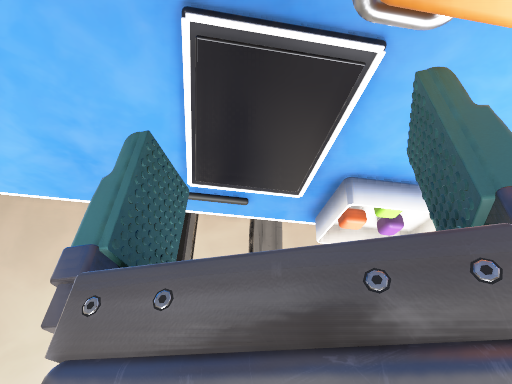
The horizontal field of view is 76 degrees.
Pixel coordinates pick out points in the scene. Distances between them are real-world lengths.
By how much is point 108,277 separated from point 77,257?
0.067ft

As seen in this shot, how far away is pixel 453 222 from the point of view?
9.0cm

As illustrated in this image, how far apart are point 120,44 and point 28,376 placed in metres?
1.854

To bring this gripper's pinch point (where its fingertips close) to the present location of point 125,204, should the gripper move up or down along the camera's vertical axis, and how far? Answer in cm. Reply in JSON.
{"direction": "down", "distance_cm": 2.4}

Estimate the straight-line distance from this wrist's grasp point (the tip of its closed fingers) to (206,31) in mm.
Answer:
115

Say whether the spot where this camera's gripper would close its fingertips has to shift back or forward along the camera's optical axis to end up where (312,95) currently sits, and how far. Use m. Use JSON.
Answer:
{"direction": "forward", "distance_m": 0.112}

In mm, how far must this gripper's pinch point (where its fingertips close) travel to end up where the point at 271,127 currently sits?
147

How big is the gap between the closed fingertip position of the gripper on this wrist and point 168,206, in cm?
5.2

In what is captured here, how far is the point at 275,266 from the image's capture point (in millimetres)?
67

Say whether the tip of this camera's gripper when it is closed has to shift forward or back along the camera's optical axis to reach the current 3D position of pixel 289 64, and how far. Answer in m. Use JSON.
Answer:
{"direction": "forward", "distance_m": 0.089}

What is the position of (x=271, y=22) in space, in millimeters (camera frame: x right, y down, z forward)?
(9, -103, 200)

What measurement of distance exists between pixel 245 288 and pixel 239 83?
0.194m

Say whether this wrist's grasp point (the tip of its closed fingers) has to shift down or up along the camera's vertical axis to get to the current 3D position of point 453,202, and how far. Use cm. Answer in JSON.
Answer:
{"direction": "down", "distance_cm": 2.3}

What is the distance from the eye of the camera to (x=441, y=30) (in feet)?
0.674

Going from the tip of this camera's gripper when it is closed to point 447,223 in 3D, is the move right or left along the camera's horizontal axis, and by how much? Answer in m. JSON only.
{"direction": "right", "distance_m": 0.046}

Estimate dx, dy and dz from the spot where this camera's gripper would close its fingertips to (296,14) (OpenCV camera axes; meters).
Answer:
(0.015, -0.088, 0.070)

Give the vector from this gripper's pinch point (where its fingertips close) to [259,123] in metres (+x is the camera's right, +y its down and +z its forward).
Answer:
(-0.007, -0.036, 0.140)

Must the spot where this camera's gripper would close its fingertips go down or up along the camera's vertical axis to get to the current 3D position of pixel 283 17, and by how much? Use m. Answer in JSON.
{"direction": "up", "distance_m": 0.087}

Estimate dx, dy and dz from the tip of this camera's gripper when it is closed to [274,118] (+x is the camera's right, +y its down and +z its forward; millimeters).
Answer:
(5, -39, 134)

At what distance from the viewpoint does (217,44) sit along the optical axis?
207mm
